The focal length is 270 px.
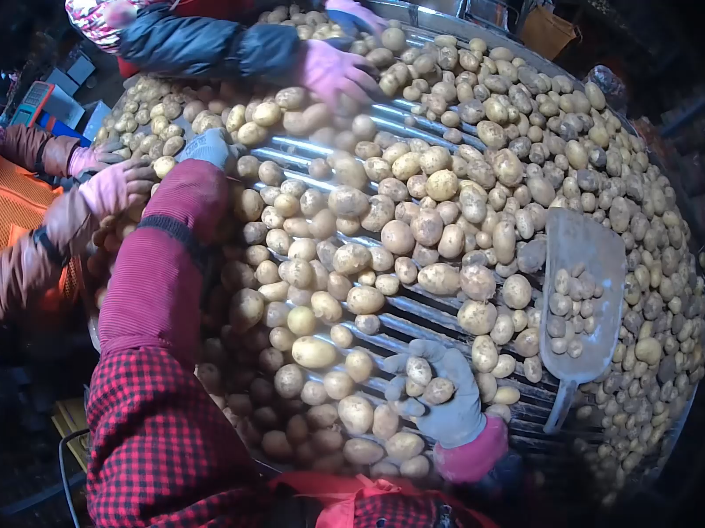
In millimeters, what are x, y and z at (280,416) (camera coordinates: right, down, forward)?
(-103, 225, 345)

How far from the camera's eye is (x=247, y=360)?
34.2 cm

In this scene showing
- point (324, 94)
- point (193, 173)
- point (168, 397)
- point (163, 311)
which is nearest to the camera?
point (168, 397)

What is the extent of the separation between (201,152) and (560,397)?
24.33 inches

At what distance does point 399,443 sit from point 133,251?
15.81 inches

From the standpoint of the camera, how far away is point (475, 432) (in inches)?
10.10

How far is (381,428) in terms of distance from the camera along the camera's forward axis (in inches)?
12.76

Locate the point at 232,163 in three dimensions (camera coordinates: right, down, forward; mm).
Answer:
(-177, -153, 359)

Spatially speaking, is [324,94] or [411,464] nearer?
[411,464]

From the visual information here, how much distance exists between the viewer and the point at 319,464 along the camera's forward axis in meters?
0.299

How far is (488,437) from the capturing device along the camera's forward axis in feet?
0.812

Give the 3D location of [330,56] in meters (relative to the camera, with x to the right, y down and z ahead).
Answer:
(-0.027, -0.320, 0.326)

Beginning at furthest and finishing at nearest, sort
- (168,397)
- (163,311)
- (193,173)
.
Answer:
1. (193,173)
2. (163,311)
3. (168,397)

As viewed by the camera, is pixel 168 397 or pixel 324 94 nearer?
pixel 168 397

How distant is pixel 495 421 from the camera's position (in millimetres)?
263

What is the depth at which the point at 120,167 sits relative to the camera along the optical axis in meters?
0.313

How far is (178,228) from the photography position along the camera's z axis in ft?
0.786

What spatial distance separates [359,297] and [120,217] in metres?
0.487

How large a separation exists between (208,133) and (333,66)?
21.7 cm

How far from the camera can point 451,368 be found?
0.830ft

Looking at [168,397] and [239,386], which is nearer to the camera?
[168,397]

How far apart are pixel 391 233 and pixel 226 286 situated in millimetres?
242

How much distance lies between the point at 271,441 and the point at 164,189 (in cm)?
36.5
